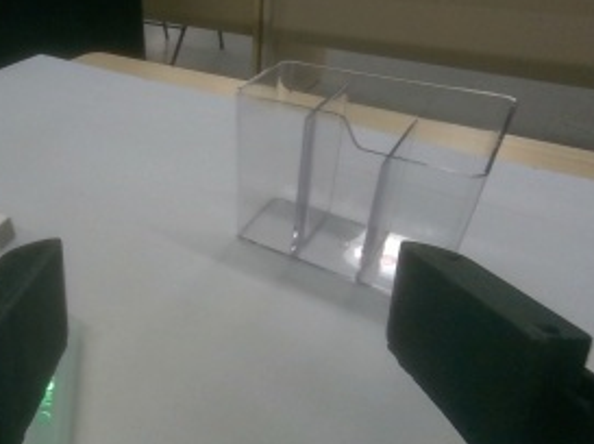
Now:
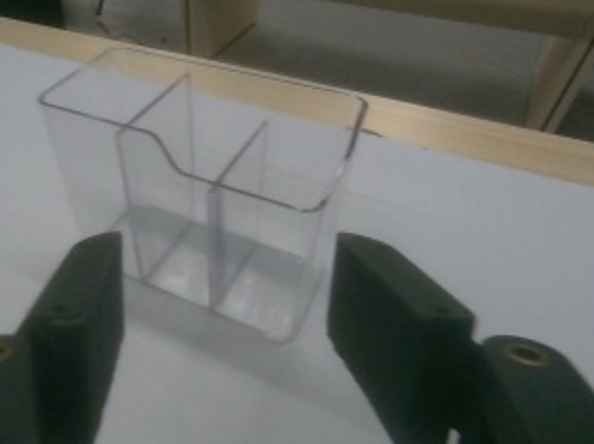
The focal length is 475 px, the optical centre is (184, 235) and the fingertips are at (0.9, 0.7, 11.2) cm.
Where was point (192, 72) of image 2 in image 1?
[353, 82]
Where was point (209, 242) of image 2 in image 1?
[370, 214]
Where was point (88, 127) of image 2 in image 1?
[278, 113]
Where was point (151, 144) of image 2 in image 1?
[338, 124]
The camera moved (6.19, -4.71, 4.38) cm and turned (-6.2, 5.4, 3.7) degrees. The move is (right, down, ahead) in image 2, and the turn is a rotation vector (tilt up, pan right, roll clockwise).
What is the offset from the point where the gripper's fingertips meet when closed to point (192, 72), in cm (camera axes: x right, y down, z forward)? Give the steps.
In image 1: (353, 82)
Lens distortion: small
Corrected for the turn = (353, 82) rotated by (6.2, -5.4, -3.7) degrees = (298, 19)
Parallax in x = 298 - 192 = 106 px
Pixels from centre = 298 - 184 = 114 px
Depth = (focal length × move right - pixels from centre × move ahead) / parallax = (475 × 6.19 - 114 × 4.38) / 106 = (2940.25 - 499.32) / 106 = 2440.93 / 106 = 23.0 cm
Right of the camera = (x - centre x) × depth / focal length = (192 - 184) × 23.0 / 475 = 0.4 cm
Down from the camera = (y - centre y) × depth / focal length = (72 - 235) × 23.0 / 475 = -7.9 cm
Offset = (right, down, depth) - fingertips = (0.4, -7.9, 23.0) - (0.9, 0.7, 11.2) = (-0.5, -8.6, 11.8) cm
If I closed now, would that point be between the fingertips? no
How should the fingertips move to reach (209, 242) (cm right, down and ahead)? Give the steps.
In image 1: (370, 214)
Lens distortion: small
Corrected for the turn = (370, 214) rotated by (6.2, -5.4, -3.7) degrees = (319, 153)
Parallax in x = 319 - 209 = 110 px
Pixels from centre = 319 - 184 = 135 px
Depth = (focal length × move right - pixels from centre × move ahead) / parallax = (475 × 6.19 - 135 × 4.38) / 110 = (2940.25 - 591.3) / 110 = 2348.95 / 110 = 21.4 cm
Right of the camera = (x - centre x) × depth / focal length = (209 - 184) × 21.4 / 475 = 1.1 cm
Down from the camera = (y - centre y) × depth / focal length = (242 - 235) × 21.4 / 475 = 0.3 cm
Offset = (right, down, depth) - fingertips = (1.1, 0.3, 21.4) - (0.9, 0.7, 11.2) = (0.2, -0.4, 10.2) cm
If I closed now, would that point be between the fingertips? no
